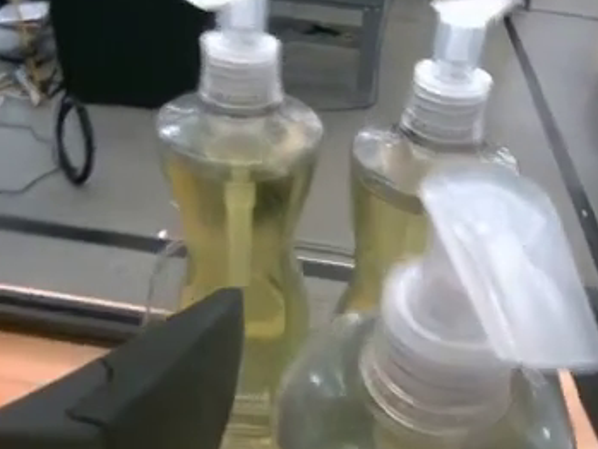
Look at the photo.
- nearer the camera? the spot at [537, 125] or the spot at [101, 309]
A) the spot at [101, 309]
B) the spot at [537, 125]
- A) the spot at [101, 309]
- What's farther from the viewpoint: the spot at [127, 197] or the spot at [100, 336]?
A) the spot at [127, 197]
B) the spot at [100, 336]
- A) the spot at [127, 197]
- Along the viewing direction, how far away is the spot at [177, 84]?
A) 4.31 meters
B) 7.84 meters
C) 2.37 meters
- C) 2.37 meters
